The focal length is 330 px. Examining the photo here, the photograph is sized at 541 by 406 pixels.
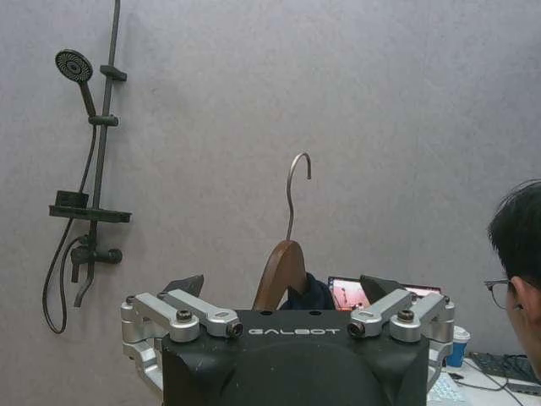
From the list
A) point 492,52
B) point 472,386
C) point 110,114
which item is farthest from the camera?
point 110,114

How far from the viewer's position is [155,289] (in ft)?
4.283

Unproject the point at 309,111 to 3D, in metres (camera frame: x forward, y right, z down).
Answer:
(1.245, 0.162, -0.357)

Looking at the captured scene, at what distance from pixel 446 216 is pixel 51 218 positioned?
1.549 m

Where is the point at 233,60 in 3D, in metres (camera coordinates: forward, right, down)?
(1.284, -0.129, -0.567)

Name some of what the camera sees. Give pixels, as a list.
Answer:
- hanger (281, 269)

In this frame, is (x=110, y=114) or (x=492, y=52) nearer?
(x=492, y=52)

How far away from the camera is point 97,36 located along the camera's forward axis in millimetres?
1354

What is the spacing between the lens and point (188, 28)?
1.309 meters

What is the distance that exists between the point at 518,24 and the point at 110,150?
1.591 metres

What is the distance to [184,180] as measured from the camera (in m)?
1.299

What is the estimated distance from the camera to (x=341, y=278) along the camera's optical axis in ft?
3.470

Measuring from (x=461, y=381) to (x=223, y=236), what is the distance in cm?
89.4

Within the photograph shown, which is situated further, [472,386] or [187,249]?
[187,249]

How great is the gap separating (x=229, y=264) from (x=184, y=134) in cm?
54.0

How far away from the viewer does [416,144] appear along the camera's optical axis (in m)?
1.198

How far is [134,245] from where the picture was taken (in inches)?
51.91

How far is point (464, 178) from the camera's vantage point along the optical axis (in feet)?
3.859
